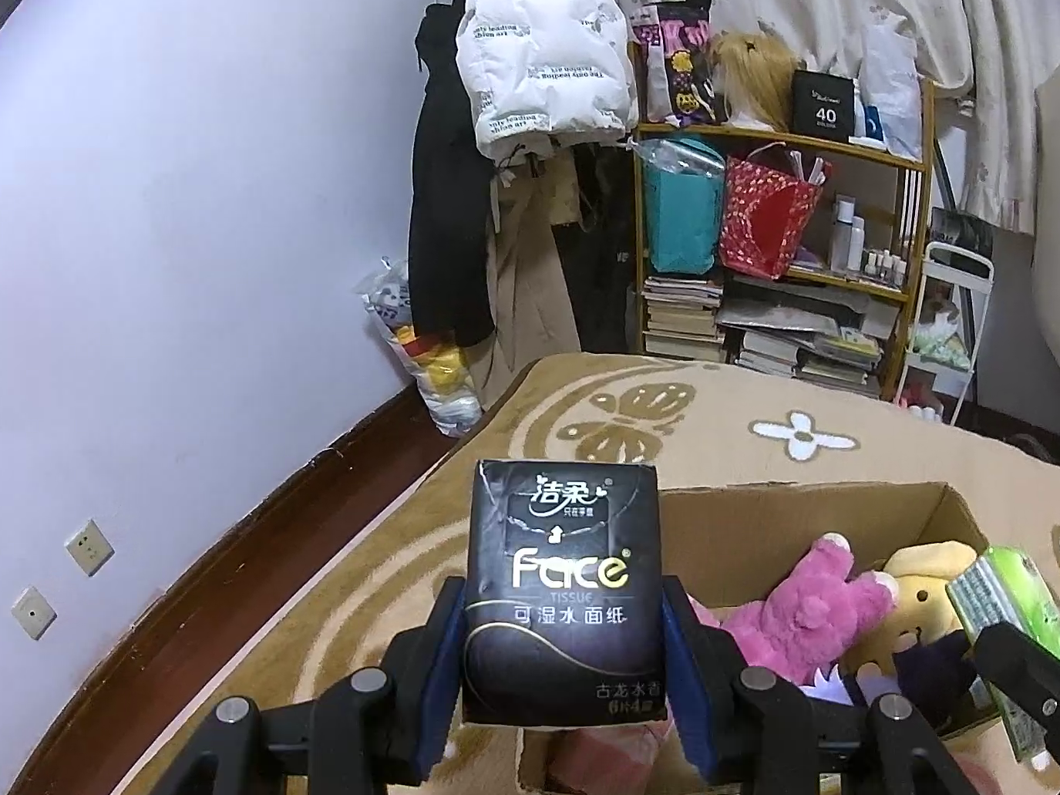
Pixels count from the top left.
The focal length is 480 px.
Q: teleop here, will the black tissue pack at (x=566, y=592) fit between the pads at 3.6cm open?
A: no
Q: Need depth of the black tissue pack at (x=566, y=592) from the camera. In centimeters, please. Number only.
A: 10.4
